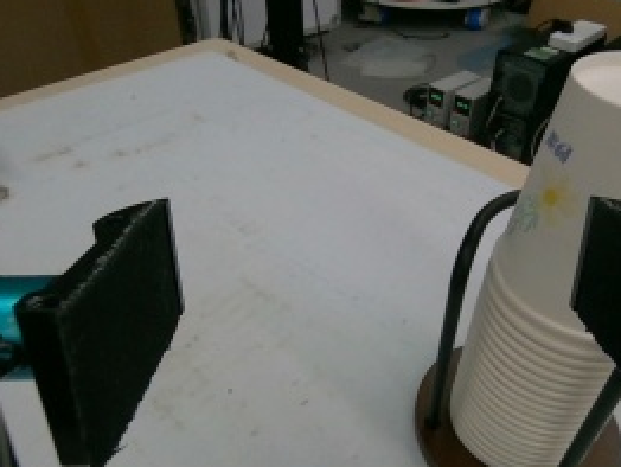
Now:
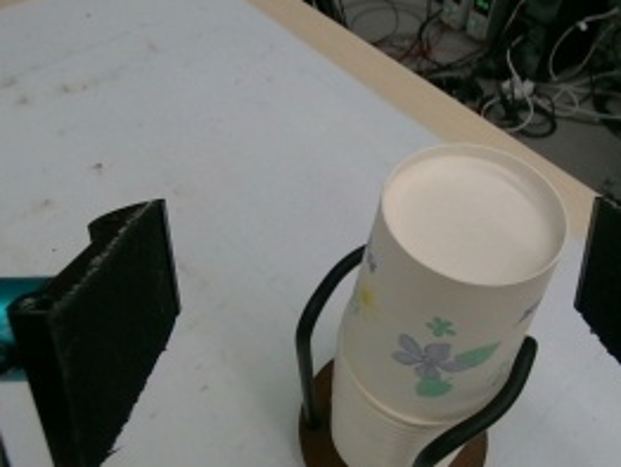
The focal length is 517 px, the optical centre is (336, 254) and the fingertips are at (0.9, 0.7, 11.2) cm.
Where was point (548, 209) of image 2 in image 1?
out of view
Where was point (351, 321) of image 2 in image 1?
[519, 242]
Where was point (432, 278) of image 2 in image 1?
out of view
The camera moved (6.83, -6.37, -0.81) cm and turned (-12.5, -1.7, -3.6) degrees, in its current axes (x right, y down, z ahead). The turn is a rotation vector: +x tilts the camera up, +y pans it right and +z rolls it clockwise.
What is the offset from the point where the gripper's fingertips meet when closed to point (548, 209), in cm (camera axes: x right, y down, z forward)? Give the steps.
Same point in image 1: out of view, so can't triangulate
Depth ≈ 14.9 cm
Right of the camera = (x - centre x) × depth / focal length = (548 - 336) × 14.9 / 517 = 6.1 cm
Down from the camera = (y - centre y) × depth / focal length = (209 - 254) × 14.9 / 517 = -1.3 cm
Offset = (right, down, depth) - fingertips = (6.1, -1.3, 14.9) - (0.9, 0.7, 11.2) = (5.2, -2.0, 3.7) cm
Is that point where the fingertips would close? no
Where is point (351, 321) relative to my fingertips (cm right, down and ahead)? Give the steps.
Same point in image 1: (519, 242)
Lens distortion: small
With the camera's turn undone = (519, 242) rotated by (12.5, 1.7, 3.6) degrees = (546, 139)
Parallax in x = 546 - 351 = 195 px
Pixels from centre = 546 - 336 = 210 px
Depth = (focal length × move right - pixels from centre × move ahead) / parallax = (517 × 6.83 - 210 × (-0.81)) / 195 = (3531.11 - (-170.1)) / 195 = 3701.21 / 195 = 19.0 cm
Right of the camera = (x - centre x) × depth / focal length = (351 - 336) × 19.0 / 517 = 0.6 cm
Down from the camera = (y - centre y) × depth / focal length = (321 - 254) × 19.0 / 517 = 2.5 cm
Offset = (right, down, depth) - fingertips = (0.6, 2.5, 19.0) - (0.9, 0.7, 11.2) = (-0.3, 1.8, 7.8) cm
Is that point where the fingertips would close? no
